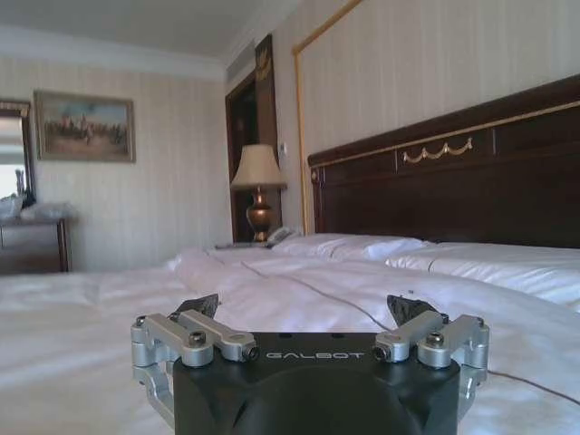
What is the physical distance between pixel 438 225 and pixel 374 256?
13.65 inches

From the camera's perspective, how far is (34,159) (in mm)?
3112

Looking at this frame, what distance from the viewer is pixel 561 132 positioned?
1.102 metres

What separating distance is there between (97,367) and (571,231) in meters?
1.328

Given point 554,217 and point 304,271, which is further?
point 554,217

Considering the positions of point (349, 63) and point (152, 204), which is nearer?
point (349, 63)

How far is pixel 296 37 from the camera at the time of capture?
8.345 feet

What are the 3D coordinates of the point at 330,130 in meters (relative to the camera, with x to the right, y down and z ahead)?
(0.283, -0.570, 2.260)

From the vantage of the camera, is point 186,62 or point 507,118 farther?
point 186,62

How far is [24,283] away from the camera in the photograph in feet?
4.529

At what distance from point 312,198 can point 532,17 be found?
1.540 metres

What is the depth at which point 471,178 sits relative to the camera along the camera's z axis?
4.521 ft

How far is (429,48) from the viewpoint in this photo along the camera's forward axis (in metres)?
1.571

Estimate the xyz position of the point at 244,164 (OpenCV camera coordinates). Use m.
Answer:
(-0.310, -0.417, 2.655)

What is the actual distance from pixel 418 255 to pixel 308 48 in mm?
1834

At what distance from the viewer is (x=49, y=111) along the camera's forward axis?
3162 mm

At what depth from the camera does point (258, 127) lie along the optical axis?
3.162 m

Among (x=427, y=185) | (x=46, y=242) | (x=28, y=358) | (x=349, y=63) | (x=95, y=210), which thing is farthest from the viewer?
(x=95, y=210)

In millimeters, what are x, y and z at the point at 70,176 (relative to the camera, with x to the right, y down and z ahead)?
(-1986, -407, 3245)

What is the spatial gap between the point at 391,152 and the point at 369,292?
119.3 cm

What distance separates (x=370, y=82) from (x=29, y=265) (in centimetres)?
277.8

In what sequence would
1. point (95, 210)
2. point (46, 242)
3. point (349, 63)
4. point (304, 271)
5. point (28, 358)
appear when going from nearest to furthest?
point (28, 358) < point (304, 271) < point (349, 63) < point (46, 242) < point (95, 210)

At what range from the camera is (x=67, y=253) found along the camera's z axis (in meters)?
2.850
